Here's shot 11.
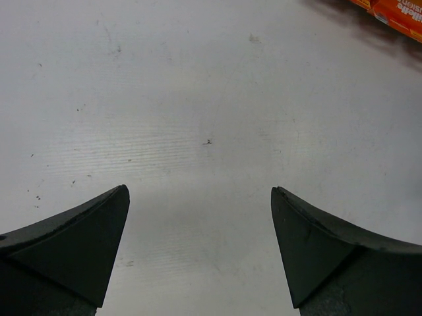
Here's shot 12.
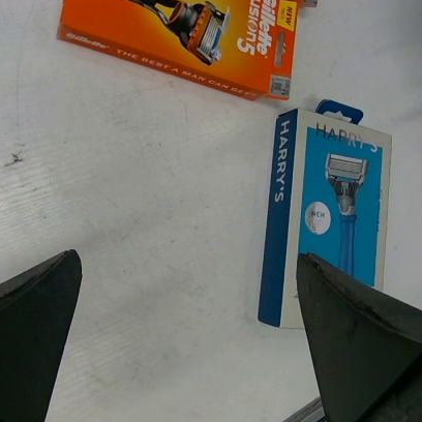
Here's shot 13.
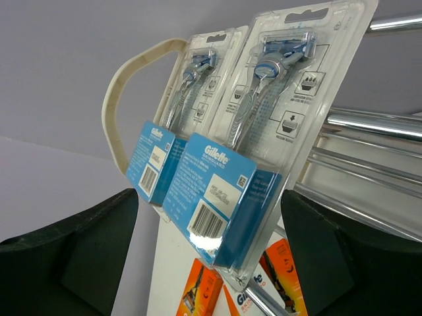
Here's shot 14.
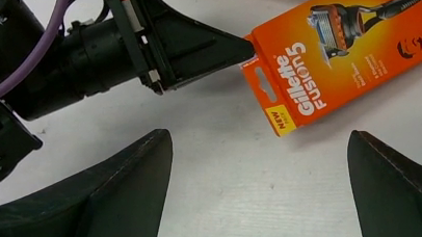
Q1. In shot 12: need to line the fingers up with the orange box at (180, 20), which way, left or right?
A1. Left.

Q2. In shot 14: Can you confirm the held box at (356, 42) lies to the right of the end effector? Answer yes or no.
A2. Yes.

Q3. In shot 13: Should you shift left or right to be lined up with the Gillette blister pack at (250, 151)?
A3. Right.

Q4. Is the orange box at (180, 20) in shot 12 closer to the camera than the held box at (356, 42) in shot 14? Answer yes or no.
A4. Yes.

